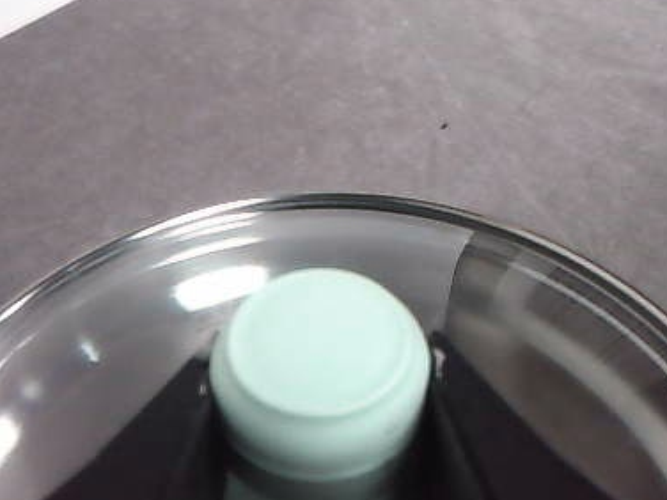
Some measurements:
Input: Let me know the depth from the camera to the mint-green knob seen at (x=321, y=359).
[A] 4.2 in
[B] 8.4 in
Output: A
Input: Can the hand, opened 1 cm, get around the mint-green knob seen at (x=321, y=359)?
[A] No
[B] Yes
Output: A
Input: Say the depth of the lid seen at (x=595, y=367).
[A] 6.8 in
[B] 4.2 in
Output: A
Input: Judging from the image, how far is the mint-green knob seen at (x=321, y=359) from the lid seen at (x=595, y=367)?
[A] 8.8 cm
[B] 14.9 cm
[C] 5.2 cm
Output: A
